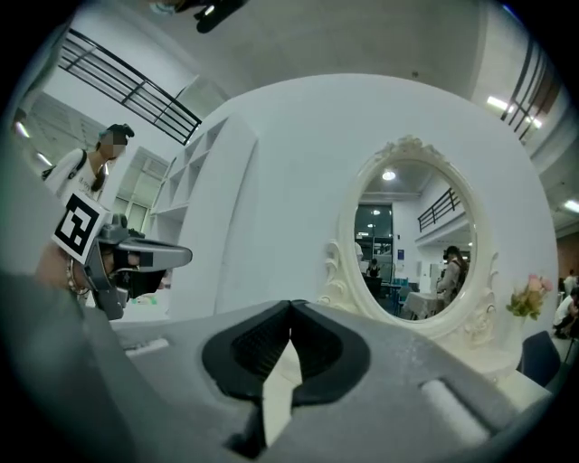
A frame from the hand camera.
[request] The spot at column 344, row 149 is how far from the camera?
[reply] The camera is 56.1 cm from the spot at column 344, row 149.
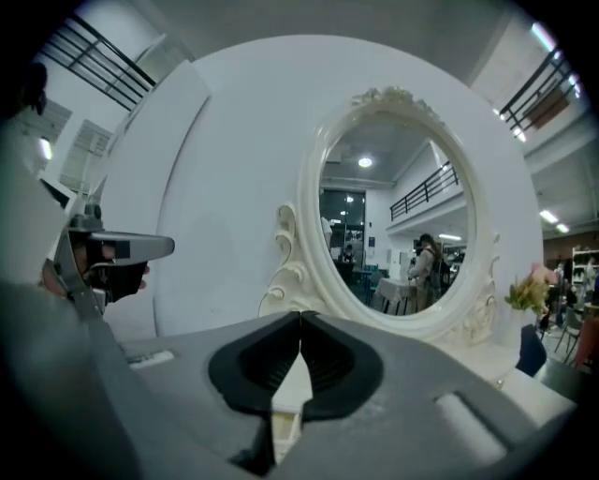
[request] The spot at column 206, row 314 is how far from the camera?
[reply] The camera is 35.6 cm from the spot at column 206, row 314.
